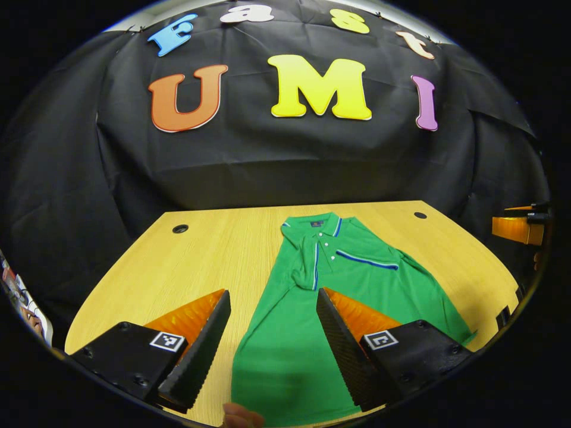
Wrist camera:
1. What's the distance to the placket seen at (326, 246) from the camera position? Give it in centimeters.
About 41.3 centimetres.
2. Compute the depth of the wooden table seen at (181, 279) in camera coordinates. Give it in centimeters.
About 31.6 centimetres.
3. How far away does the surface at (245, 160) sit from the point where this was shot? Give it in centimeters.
Roughly 58.3 centimetres.
